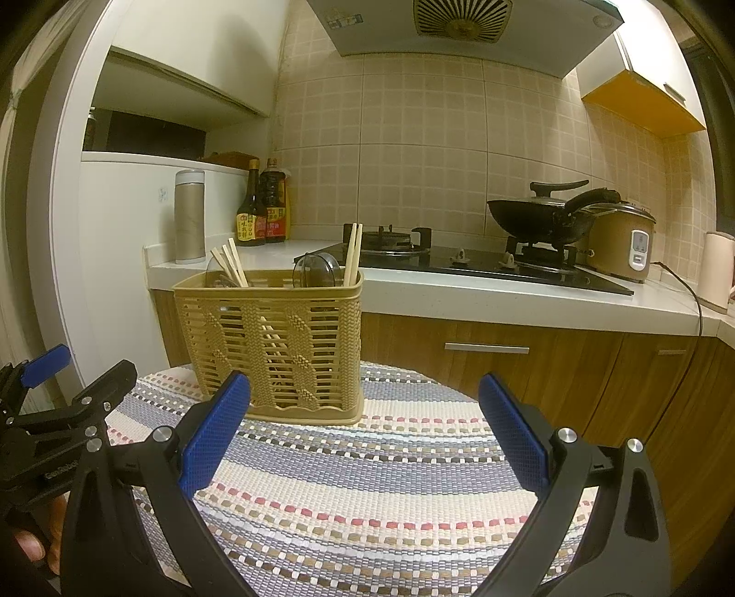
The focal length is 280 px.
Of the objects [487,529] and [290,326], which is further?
[290,326]

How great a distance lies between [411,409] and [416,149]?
849 mm

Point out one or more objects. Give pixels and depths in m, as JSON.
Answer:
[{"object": "gas hob", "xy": [459, 261], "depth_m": 0.488}, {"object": "striped woven mat", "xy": [377, 487], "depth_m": 0.187}, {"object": "black wok", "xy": [537, 215], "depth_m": 0.523}, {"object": "tan slatted utensil basket", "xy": [275, 345], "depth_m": 0.228}, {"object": "white kitchen counter", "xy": [505, 294], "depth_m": 0.365}, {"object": "grey flask", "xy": [189, 215], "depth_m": 0.473}]

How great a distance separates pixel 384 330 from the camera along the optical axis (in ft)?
1.378

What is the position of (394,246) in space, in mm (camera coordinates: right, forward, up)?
(59, 641, 121)

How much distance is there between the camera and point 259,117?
2.819 ft

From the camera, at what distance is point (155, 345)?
1.674 ft

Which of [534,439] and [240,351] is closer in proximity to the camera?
[534,439]

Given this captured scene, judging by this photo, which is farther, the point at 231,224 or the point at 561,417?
the point at 231,224

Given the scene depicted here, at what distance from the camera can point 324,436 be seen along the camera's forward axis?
0.242 m

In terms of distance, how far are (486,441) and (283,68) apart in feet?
4.218

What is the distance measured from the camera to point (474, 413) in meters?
0.263

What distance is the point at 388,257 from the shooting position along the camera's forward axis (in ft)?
1.834

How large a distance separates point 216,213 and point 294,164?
1.233 feet

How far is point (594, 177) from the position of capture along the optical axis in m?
0.735

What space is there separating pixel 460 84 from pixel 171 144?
108.8cm

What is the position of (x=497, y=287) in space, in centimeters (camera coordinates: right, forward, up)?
(18.8, 38.3, 1.8)

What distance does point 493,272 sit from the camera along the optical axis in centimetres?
44.2
